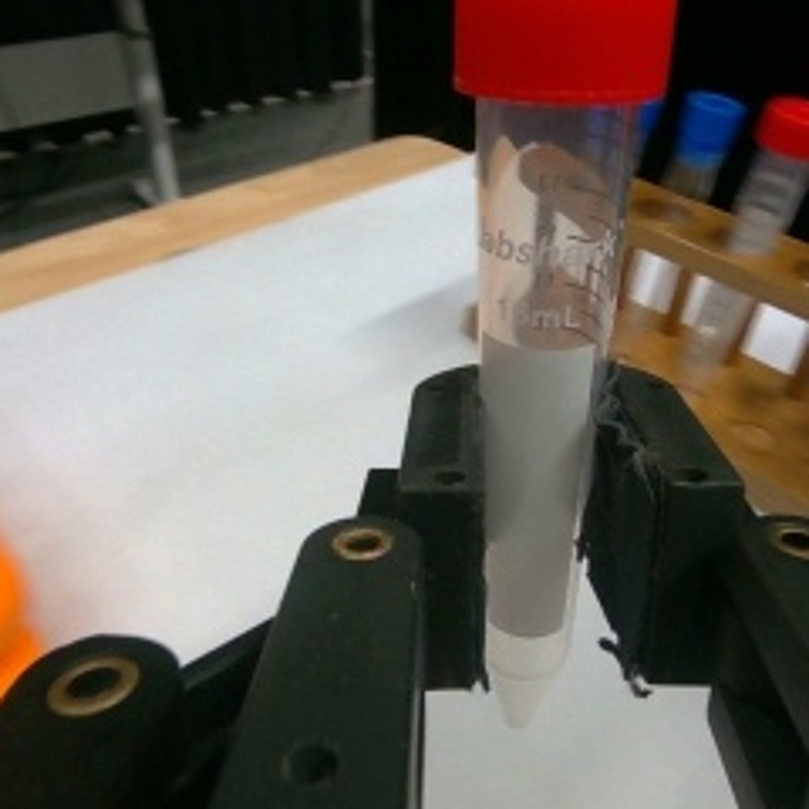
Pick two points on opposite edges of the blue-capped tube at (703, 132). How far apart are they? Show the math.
Actual size ≈ 3.3 cm
Edge pixels: (678, 191), (719, 96)
Apparent size = √((719 − 678)² + (191 − 96)²) = 103 px
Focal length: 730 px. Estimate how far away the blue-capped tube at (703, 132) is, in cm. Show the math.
Distance from the camera = focal length × actual size / apparent size = 730 × 3.3 / 103 = 23.4 cm
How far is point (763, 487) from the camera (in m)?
0.264
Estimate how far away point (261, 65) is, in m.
2.191
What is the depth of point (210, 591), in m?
0.227
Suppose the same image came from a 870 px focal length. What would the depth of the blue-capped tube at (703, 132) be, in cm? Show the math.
Distance from the camera = focal length × actual size / apparent size = 870 × 3.3 / 103 = 27.9 cm
